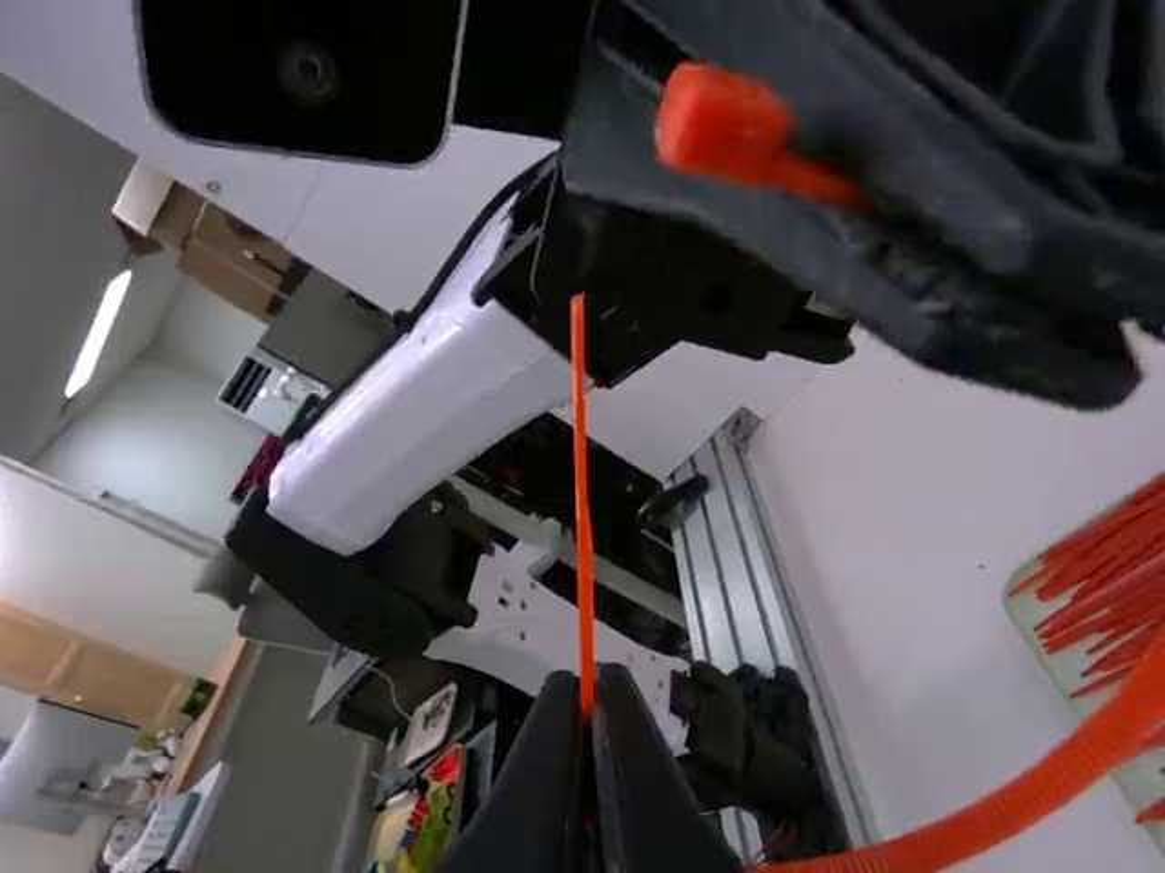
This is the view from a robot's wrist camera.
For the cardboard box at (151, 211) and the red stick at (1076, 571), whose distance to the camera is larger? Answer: the cardboard box
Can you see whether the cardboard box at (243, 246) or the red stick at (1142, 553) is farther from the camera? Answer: the cardboard box
